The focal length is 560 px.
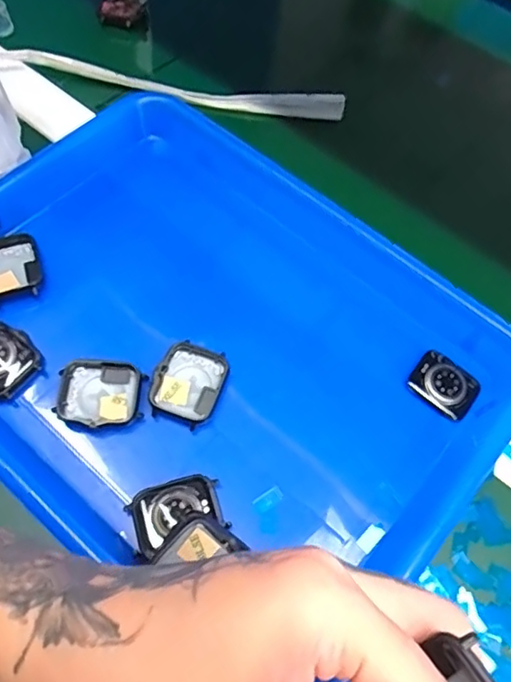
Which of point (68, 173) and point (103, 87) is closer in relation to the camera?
point (68, 173)

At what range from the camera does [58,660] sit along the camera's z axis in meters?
0.149

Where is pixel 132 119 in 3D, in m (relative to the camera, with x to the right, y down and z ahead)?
(-0.087, -0.155, 0.393)

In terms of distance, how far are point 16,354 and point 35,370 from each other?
1.4 cm

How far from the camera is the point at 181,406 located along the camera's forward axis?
0.315 metres

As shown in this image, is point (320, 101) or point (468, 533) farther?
point (320, 101)

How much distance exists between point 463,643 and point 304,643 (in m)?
0.048

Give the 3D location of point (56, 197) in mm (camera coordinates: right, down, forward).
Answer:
(-134, -96, 376)

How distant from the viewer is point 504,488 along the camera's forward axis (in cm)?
31.1

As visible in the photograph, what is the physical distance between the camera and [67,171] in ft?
1.236

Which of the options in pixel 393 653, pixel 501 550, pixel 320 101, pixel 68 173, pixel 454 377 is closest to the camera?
pixel 393 653

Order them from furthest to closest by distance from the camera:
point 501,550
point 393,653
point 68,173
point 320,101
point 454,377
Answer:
point 320,101
point 68,173
point 454,377
point 501,550
point 393,653

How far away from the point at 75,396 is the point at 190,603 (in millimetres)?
189

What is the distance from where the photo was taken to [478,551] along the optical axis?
29.6 cm

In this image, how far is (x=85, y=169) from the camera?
384 millimetres

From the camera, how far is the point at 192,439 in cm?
31.2

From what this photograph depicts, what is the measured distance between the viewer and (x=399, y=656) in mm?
142

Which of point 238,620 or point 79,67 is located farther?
point 79,67

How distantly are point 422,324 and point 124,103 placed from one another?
0.255 meters

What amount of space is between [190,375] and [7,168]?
18.3 centimetres

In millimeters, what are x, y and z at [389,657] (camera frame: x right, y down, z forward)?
(34, 80, 141)

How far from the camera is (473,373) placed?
0.338 meters

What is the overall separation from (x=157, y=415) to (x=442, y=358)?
171 mm
